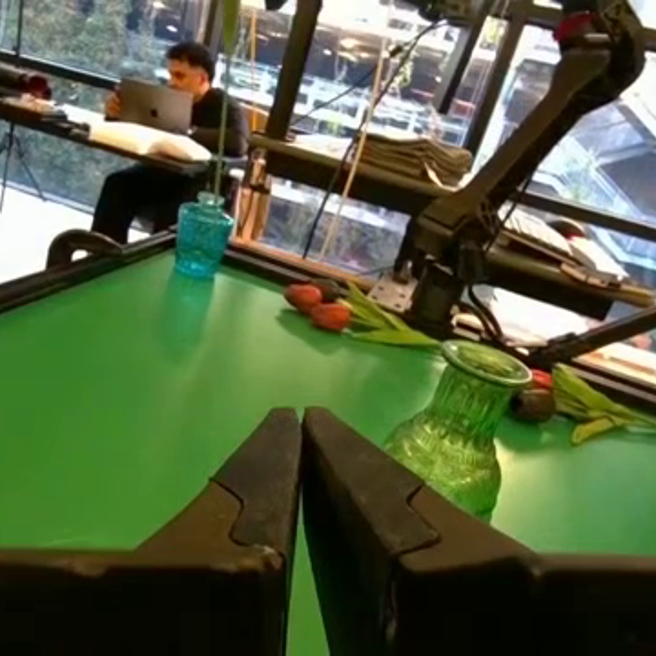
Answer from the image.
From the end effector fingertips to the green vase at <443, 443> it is 25.8 centimeters.
